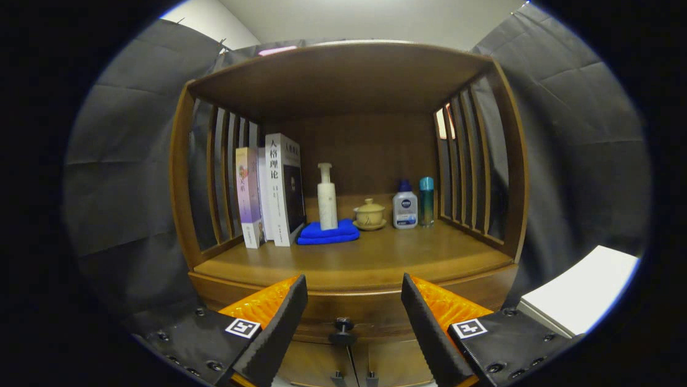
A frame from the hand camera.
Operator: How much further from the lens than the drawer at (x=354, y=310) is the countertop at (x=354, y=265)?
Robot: 7.8 cm.
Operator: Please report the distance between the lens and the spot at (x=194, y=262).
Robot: 26.8 cm.
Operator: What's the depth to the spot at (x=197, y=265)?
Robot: 27.5 cm.
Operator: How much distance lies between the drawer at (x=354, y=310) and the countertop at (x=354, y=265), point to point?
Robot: 9.1 cm.
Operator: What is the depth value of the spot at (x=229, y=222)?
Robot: 40.2 cm.
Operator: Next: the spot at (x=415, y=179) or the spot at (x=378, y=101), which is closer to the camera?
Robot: The spot at (x=378, y=101).
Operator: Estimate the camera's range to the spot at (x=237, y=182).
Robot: 38.3 cm.
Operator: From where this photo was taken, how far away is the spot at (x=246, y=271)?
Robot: 28.0 cm.
